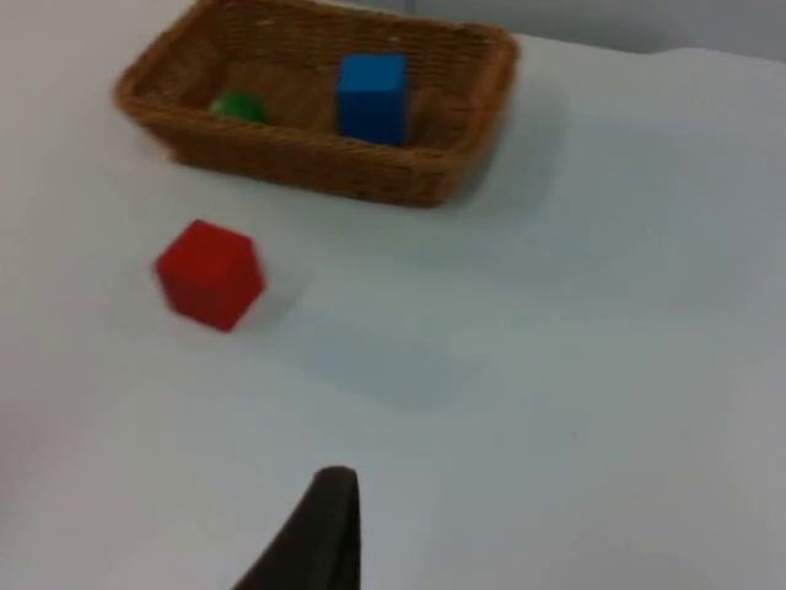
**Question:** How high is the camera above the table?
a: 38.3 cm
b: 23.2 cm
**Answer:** a

